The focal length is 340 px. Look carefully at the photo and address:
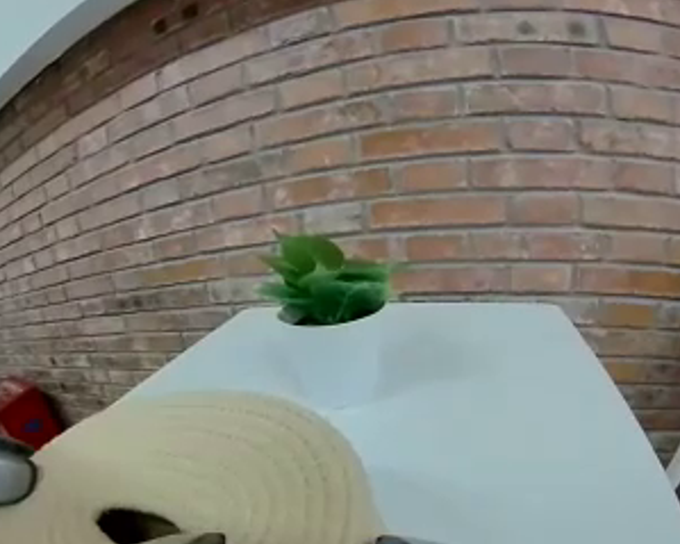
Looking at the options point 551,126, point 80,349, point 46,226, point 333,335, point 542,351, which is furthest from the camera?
point 80,349

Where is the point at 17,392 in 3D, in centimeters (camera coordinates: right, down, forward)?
(-124.6, 38.8, 93.7)

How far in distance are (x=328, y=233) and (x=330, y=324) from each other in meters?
0.363

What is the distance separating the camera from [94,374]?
94.0 cm

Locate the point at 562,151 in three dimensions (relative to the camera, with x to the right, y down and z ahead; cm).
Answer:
(36.3, -21.2, 54.4)

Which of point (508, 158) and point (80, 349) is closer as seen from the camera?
point (508, 158)

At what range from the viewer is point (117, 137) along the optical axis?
2.364 feet

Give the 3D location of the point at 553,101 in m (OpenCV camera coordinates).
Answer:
(0.344, -0.290, 0.531)

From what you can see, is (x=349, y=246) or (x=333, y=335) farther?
(x=349, y=246)

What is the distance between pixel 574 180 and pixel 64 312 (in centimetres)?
133.3

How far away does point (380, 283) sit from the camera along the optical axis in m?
0.319

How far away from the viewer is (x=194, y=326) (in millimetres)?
790

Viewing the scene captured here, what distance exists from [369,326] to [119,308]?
2.697 feet

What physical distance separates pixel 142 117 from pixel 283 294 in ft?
2.088

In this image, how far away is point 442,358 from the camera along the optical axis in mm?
418

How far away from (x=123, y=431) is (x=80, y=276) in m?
0.968

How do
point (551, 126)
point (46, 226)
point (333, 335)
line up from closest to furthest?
1. point (333, 335)
2. point (551, 126)
3. point (46, 226)

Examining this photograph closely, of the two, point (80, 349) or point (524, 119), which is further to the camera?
point (80, 349)

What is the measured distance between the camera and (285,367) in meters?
0.439

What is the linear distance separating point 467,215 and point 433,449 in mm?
441

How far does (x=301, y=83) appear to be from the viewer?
2.024 feet

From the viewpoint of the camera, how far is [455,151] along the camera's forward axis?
58.7cm

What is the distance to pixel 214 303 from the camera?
0.760m
